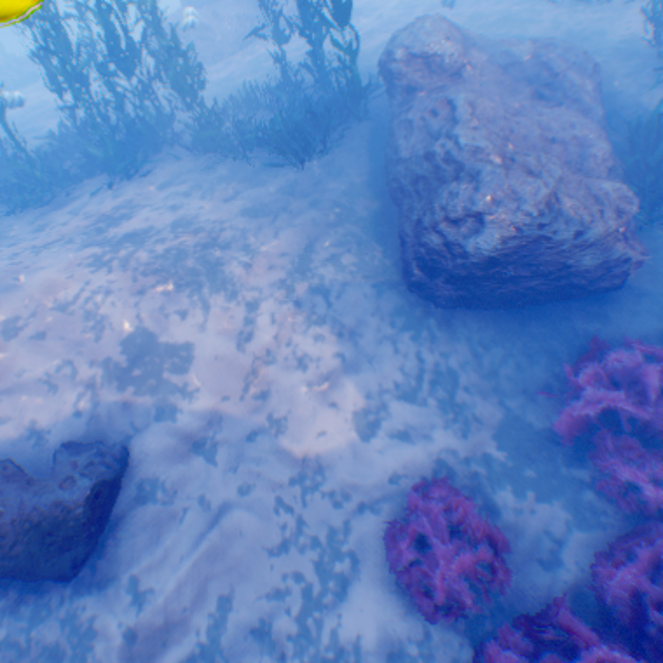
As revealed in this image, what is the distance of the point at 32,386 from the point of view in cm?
807

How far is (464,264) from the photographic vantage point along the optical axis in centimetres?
839

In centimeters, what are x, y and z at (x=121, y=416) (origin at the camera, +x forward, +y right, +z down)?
(800, -307, 118)

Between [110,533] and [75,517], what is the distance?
5.16 ft

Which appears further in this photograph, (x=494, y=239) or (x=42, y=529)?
(x=494, y=239)

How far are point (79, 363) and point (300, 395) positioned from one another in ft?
11.3

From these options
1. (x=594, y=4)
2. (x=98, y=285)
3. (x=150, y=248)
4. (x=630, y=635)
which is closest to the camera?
(x=630, y=635)

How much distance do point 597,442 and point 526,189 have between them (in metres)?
3.42

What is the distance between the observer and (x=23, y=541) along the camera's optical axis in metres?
5.92

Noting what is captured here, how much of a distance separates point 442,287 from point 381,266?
115 centimetres

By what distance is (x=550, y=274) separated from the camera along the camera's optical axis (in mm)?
8620

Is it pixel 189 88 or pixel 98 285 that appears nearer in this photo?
pixel 98 285

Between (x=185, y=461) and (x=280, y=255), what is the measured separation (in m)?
3.79

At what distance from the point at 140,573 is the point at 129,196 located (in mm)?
8359

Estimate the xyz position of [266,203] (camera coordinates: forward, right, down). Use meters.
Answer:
(10.64, -1.31, -2.56)

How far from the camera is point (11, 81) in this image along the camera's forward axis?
27.7 metres

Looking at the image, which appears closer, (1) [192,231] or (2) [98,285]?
(2) [98,285]

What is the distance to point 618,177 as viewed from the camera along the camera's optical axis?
1032 cm

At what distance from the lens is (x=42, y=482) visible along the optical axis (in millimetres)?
6014

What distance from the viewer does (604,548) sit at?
23.9 ft

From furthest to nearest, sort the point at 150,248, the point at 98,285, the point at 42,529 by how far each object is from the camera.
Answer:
the point at 150,248 → the point at 98,285 → the point at 42,529

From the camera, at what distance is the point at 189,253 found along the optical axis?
9.63m

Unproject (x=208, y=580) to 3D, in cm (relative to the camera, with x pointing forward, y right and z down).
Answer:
(690, -149, 285)
